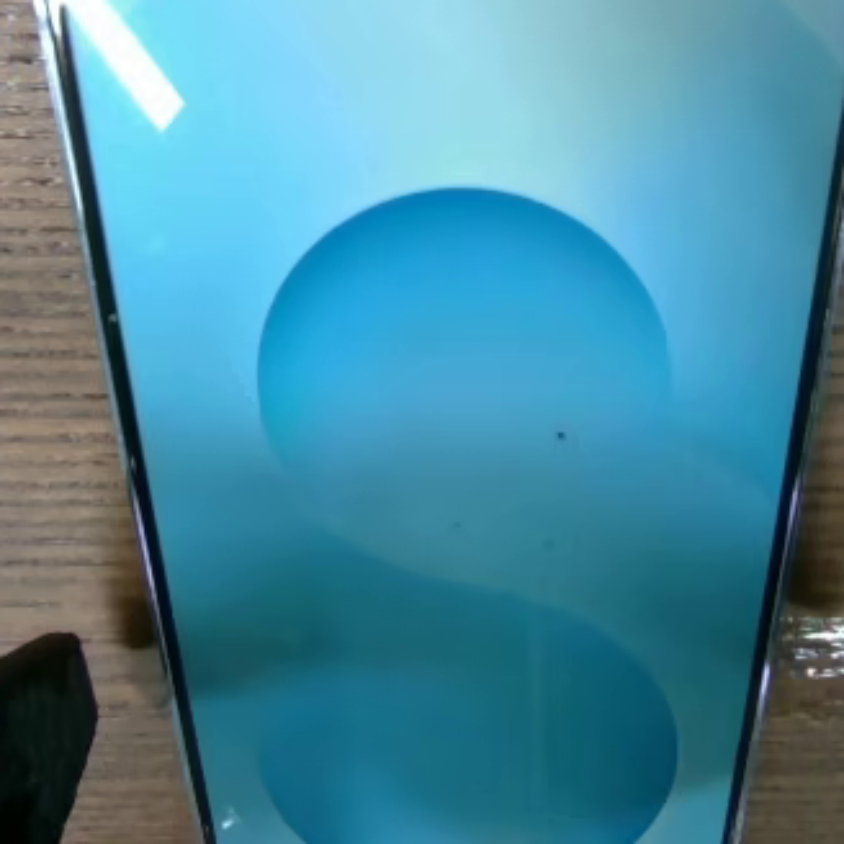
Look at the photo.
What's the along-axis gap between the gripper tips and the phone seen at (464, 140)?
6 millimetres.
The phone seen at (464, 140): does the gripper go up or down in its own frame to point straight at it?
Up.
